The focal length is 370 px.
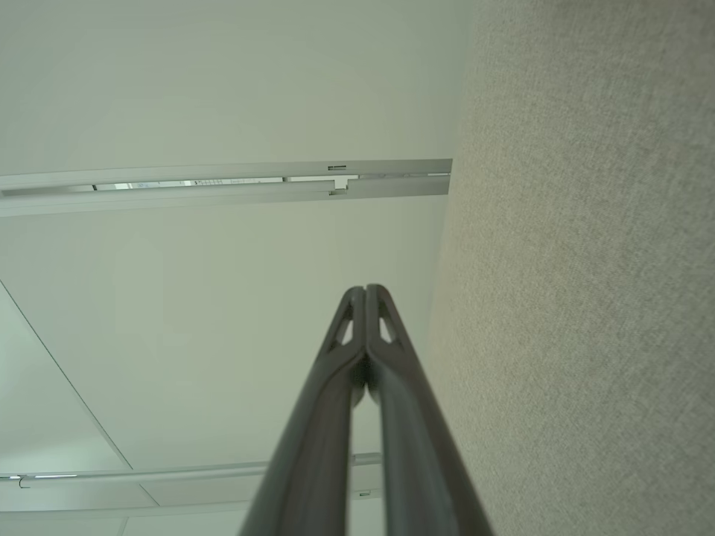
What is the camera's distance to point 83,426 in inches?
40.21

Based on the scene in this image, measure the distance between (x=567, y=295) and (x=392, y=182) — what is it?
53.5 cm

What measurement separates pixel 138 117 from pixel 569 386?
0.70 metres

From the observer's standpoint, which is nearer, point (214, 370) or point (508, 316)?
point (508, 316)

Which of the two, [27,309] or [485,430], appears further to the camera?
[27,309]

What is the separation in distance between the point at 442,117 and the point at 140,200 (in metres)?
0.57

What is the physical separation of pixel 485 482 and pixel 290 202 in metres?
0.55

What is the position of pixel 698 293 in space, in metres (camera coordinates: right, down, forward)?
(0.119, 0.009, 0.125)

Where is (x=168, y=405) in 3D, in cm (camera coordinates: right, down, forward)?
(-52.4, 38.3, 99.9)

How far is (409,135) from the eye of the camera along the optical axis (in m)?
0.66

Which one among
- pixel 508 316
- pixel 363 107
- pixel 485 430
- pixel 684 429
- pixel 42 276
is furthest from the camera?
pixel 42 276

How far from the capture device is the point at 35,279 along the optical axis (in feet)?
2.43

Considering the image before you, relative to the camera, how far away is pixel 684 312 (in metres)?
0.13

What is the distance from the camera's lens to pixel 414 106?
0.63m

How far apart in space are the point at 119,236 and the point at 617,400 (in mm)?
804

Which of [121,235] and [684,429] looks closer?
[684,429]

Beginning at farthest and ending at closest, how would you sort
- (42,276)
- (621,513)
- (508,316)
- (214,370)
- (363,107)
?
(214,370), (42,276), (363,107), (508,316), (621,513)

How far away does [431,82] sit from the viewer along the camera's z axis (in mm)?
608

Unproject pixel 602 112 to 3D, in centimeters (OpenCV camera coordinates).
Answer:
(11.1, -7.1, 16.4)

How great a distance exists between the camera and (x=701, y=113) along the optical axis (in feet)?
0.40

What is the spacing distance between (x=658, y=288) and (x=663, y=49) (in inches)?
3.56

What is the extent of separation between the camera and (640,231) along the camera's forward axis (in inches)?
5.80

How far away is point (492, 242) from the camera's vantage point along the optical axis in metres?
0.28
